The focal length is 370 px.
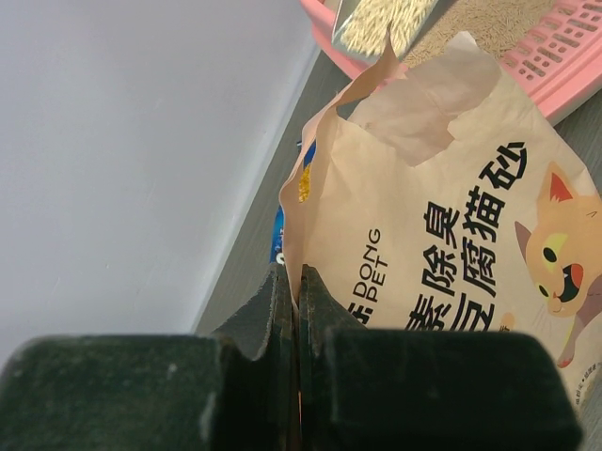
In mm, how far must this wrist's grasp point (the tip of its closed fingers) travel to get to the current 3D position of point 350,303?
27

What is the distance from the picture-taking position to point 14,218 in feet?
1.513

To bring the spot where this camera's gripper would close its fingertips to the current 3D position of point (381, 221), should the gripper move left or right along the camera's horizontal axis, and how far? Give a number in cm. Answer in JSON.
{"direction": "right", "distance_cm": 3.9}

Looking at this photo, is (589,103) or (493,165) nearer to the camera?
(493,165)

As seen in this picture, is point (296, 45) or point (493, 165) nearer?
point (493, 165)

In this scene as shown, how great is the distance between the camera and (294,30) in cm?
60.0

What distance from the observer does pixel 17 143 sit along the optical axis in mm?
432

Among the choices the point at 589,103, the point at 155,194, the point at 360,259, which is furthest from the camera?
the point at 155,194

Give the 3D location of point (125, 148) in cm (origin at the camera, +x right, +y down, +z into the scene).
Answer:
(-24.5, -10.9, 51.0)

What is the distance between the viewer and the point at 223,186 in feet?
2.078

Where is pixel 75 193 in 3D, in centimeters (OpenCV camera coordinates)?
(-30.4, -4.6, 49.3)

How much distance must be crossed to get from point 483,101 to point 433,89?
0.029 m

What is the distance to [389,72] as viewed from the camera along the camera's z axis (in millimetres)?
191

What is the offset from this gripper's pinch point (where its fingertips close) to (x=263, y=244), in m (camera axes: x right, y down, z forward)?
(-0.057, 0.009, 0.441)

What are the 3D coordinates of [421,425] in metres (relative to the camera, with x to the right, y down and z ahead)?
(0.010, 0.016, 0.030)

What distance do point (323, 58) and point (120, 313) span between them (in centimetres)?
53.2

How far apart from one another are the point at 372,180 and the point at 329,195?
0.024m

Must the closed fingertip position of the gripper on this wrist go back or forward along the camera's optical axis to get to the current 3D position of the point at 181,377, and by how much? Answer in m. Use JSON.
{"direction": "back", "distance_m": 0.117}

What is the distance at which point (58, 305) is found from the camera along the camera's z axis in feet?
1.768

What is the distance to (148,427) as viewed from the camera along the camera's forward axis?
0.097ft

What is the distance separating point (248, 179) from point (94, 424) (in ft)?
2.091

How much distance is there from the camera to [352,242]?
0.156m

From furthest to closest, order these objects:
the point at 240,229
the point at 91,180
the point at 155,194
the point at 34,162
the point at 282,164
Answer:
the point at 240,229 → the point at 282,164 → the point at 155,194 → the point at 91,180 → the point at 34,162

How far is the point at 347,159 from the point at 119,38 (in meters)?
0.429

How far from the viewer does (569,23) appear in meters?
0.272

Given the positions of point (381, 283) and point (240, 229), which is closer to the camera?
point (381, 283)

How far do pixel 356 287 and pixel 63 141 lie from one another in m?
0.465
